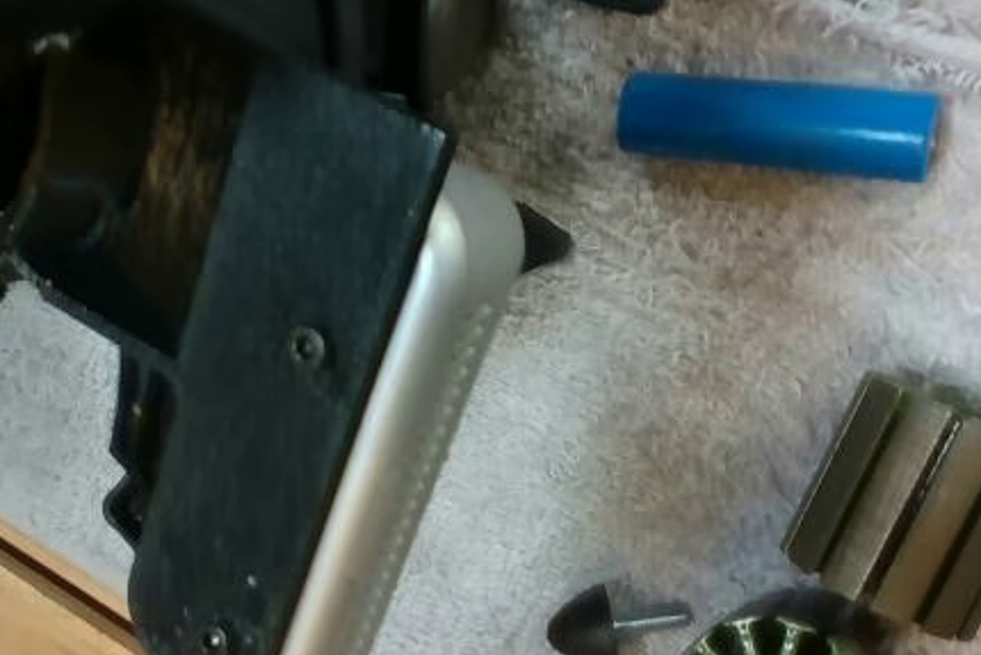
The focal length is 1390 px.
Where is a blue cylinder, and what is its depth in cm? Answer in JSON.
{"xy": [792, 126], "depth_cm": 28.9}
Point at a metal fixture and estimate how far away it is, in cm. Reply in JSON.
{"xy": [922, 503], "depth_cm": 26.0}
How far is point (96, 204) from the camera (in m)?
0.20
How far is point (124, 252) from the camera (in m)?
0.20
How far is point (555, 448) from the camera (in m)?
0.33
